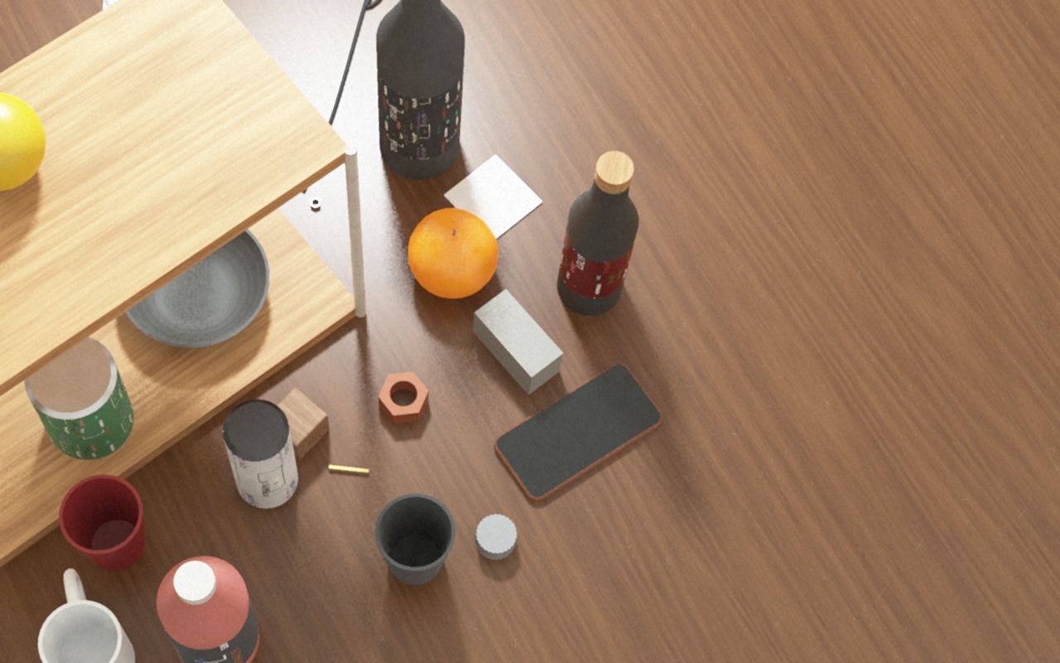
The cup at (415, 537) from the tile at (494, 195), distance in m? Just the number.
0.34
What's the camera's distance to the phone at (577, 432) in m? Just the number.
1.62
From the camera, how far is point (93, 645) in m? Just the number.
1.53
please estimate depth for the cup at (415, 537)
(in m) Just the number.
1.58
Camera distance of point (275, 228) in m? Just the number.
1.67
